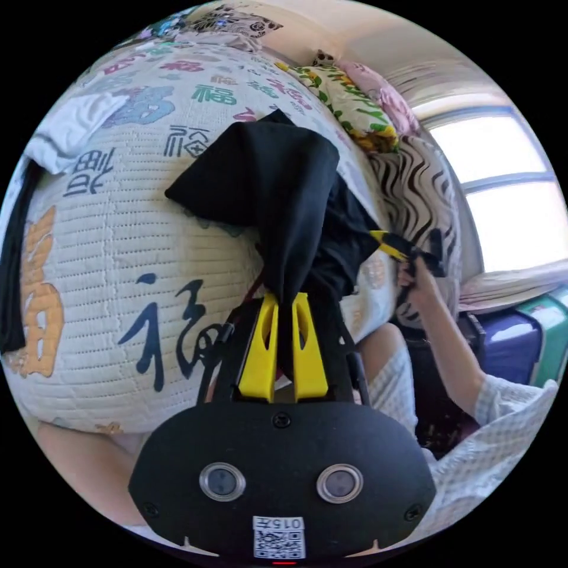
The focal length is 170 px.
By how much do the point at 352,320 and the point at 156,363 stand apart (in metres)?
0.42

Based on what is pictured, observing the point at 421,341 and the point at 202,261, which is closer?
the point at 202,261

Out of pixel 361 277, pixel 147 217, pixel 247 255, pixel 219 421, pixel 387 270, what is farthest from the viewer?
pixel 387 270

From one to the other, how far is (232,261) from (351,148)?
106.2cm

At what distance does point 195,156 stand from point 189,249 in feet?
0.53

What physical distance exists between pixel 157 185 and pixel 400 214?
4.075ft

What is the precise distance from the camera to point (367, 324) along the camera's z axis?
0.47 metres

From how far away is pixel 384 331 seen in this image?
546 millimetres

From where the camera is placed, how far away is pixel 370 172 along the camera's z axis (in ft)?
2.96

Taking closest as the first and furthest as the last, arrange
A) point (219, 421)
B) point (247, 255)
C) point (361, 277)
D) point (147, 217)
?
point (219, 421) → point (147, 217) → point (247, 255) → point (361, 277)

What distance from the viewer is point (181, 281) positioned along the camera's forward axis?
17.8 cm

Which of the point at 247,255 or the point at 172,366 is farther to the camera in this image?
the point at 247,255

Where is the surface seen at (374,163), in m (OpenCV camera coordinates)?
(0.678, -0.993, 0.971)

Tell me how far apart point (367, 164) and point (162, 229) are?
1.34m

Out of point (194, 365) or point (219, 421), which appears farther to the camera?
point (194, 365)

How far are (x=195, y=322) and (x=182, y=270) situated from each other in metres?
0.07

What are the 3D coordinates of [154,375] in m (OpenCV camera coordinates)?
(-0.153, 0.097, 0.136)

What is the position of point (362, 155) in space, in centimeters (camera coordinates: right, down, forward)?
(54.0, -96.5, 88.7)

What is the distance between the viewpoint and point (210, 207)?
0.606 feet

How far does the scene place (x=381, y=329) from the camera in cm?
55.4

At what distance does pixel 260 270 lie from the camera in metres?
0.26

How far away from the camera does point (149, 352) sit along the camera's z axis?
0.14 m

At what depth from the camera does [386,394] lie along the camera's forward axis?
1.314 feet
